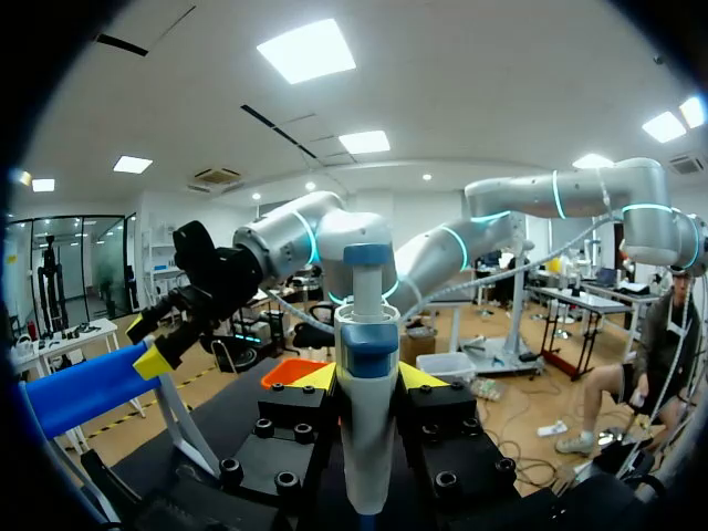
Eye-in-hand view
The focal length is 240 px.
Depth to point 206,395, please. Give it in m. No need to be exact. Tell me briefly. From where the picture was taken, point 206,395 is about 1.5 metres away.
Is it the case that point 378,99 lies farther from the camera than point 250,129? no
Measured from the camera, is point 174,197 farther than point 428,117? yes
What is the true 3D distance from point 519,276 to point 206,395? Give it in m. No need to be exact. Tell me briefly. The actual distance between point 519,276 and point 206,395 is close to 3.1 metres.
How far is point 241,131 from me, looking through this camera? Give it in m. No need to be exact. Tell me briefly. Point 241,131 is at a depth of 2.1 metres.
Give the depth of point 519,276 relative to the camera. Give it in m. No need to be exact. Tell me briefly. Point 519,276 sits 1.9 metres from the camera.
